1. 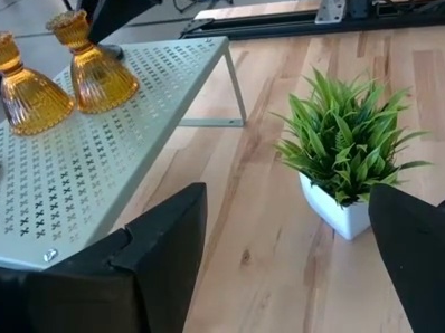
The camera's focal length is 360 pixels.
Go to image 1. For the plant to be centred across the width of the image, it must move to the left.
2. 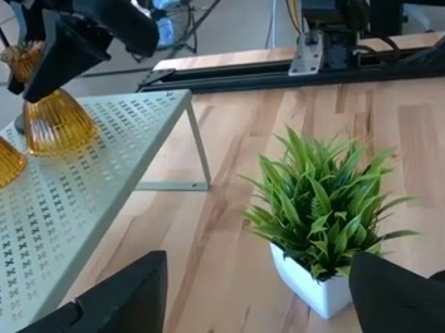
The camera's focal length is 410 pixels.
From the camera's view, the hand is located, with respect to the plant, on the left.
